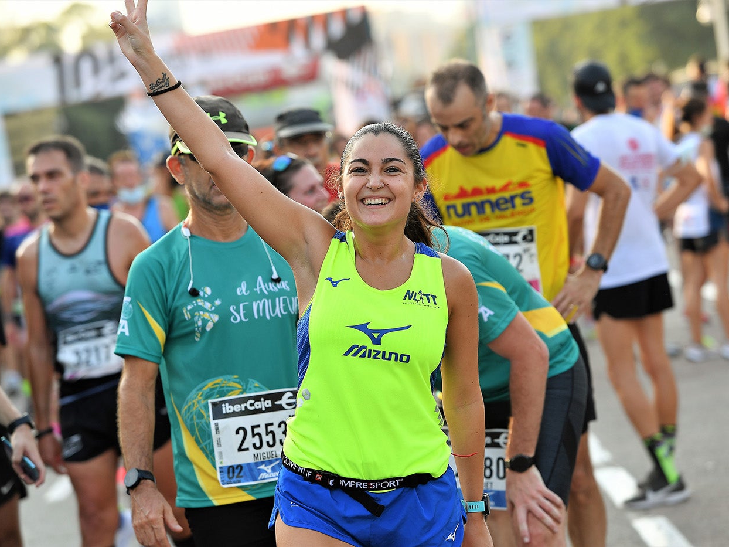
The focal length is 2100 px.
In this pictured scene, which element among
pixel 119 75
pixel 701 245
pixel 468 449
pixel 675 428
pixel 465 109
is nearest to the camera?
pixel 468 449

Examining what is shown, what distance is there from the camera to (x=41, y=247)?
11286mm

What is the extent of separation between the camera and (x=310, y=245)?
6277mm

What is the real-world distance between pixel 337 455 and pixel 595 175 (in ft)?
15.9

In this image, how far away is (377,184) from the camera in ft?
19.8

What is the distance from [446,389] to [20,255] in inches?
209

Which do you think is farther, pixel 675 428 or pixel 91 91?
pixel 91 91

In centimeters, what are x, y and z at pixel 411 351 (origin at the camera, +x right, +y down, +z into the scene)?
(13, 22, 594)

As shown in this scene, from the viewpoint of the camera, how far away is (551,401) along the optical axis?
8376mm

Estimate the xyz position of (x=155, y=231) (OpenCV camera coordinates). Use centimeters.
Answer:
(-166, -33, 1659)

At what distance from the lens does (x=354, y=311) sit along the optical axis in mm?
5918

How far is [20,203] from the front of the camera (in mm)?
22744

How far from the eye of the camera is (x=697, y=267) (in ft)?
65.0

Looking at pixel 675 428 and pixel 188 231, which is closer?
pixel 188 231

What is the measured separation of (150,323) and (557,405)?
1.89 metres

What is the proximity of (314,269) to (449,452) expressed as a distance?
70cm

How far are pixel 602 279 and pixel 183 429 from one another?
5975 millimetres

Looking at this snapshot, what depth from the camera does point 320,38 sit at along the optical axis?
49248 millimetres

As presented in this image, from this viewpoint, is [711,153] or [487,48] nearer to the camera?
[711,153]

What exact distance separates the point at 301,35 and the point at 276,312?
43.1 meters

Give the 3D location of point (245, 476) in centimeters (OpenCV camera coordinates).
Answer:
(-43, 73, 755)

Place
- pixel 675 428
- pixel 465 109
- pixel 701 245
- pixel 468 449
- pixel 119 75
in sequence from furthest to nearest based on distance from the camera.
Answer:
pixel 119 75, pixel 701 245, pixel 675 428, pixel 465 109, pixel 468 449

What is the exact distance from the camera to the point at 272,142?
13007 millimetres
